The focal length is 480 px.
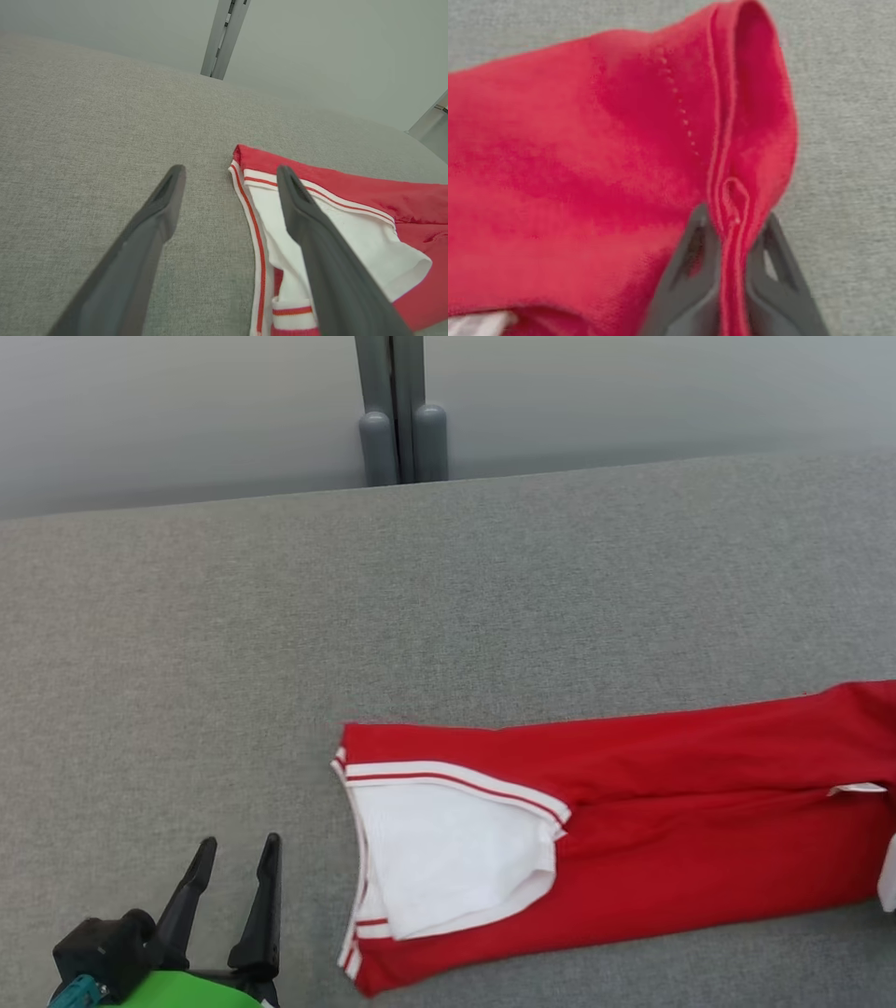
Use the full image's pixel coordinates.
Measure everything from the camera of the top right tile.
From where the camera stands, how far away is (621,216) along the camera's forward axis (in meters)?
0.122

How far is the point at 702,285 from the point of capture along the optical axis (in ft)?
0.277

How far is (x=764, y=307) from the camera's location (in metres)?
0.077

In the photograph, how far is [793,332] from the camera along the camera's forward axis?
0.071 metres

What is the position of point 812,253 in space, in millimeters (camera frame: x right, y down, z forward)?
(42, 26, 141)

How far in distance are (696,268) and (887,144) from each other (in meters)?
0.111

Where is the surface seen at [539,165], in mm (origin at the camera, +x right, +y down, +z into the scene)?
(-34, 0, 128)

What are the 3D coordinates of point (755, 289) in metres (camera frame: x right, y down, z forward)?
(0.014, 0.021, 0.080)

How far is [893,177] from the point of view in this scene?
0.526 feet

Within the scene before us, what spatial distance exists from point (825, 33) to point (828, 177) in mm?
80

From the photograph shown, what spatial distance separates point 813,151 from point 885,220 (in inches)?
1.32

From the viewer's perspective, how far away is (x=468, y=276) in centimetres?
11.4

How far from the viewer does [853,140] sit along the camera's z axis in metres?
0.169

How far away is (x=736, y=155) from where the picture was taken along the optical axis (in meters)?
0.114

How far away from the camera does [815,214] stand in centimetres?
15.0
